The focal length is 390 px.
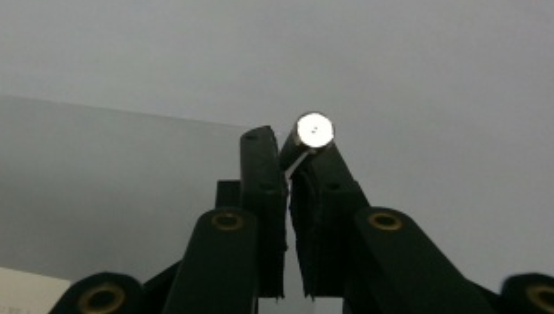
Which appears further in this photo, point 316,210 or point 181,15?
point 181,15

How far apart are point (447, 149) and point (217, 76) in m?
0.120

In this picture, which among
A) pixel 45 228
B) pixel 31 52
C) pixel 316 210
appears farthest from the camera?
pixel 31 52

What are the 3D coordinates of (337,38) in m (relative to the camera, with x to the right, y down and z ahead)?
(0.033, -0.064, 0.210)

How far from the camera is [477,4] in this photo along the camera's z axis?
0.748ft

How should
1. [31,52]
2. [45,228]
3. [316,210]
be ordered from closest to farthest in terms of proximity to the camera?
[316,210] < [45,228] < [31,52]

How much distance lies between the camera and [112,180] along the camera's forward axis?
17.2 cm

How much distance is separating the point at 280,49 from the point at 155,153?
8.4 cm

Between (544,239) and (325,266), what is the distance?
0.158 m

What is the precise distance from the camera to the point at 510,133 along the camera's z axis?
0.673 feet

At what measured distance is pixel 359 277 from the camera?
0.074 meters

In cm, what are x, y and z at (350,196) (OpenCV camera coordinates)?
(1.4, 0.8, 8.0)

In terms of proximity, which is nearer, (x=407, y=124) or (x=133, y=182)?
(x=133, y=182)

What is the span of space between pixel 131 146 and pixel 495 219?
17.3 cm

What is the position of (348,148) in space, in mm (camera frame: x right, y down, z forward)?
(34, -5, 192)

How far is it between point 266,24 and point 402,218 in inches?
6.21

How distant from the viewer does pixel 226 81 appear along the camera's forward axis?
194 millimetres

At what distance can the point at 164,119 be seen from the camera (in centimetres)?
18.4

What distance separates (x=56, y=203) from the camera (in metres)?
0.166

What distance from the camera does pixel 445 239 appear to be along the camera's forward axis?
0.604 feet

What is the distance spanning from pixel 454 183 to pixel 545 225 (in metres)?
0.045

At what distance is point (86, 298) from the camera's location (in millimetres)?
56

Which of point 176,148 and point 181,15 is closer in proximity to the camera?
point 176,148
